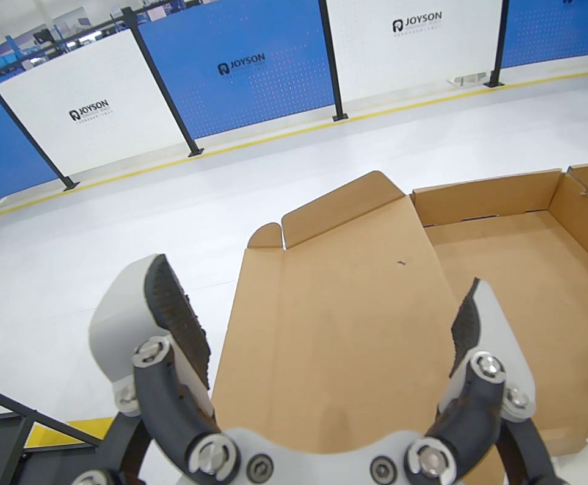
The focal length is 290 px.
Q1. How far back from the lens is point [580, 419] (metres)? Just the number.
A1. 0.21

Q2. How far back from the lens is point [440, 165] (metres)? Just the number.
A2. 1.71

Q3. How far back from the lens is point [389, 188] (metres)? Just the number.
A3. 0.40

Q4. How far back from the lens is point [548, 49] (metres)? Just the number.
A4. 2.30

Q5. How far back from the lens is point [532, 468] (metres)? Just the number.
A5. 0.06

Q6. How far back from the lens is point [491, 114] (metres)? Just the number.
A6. 2.04

